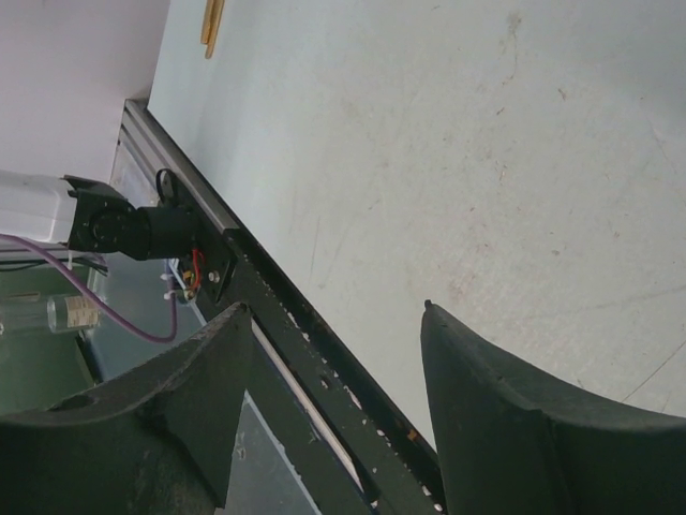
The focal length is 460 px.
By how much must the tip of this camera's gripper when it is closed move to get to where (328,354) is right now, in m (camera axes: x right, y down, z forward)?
(-0.011, 0.070, 0.264)

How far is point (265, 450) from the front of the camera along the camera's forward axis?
1.585 ft

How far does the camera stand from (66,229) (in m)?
0.449

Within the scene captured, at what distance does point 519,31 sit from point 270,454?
43.4 centimetres

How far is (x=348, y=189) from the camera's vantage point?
386mm

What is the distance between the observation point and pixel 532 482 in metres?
0.066

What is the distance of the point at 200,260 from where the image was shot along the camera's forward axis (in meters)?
0.557

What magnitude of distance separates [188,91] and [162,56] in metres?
0.100

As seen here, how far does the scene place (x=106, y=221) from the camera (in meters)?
0.470

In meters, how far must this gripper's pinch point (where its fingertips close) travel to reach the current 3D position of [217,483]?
0.062

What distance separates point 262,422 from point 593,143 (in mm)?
399

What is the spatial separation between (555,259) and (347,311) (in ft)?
0.585

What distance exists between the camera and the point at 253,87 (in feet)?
1.570

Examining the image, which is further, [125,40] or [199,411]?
[125,40]

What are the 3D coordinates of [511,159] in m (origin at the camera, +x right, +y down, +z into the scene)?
(0.104, -0.060, 0.283)

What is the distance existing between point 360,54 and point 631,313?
0.268 m

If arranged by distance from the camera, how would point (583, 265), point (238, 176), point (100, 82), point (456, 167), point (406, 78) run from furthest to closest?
1. point (100, 82)
2. point (238, 176)
3. point (406, 78)
4. point (456, 167)
5. point (583, 265)

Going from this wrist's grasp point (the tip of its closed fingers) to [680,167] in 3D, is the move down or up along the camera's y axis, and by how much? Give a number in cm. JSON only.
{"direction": "up", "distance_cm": 6.0}

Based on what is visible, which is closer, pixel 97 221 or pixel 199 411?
pixel 199 411

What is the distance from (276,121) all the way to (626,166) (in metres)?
0.315

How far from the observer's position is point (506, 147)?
11.24 inches

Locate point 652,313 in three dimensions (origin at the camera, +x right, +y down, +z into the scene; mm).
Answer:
(157, 29, 233)

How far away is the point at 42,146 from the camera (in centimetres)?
70.4

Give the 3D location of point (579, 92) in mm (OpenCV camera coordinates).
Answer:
(130, -91, 254)

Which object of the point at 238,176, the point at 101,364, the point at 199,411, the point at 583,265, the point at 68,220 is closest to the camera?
the point at 199,411

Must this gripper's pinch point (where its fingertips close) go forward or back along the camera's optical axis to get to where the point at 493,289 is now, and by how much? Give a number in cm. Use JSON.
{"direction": "forward", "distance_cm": 14.6}
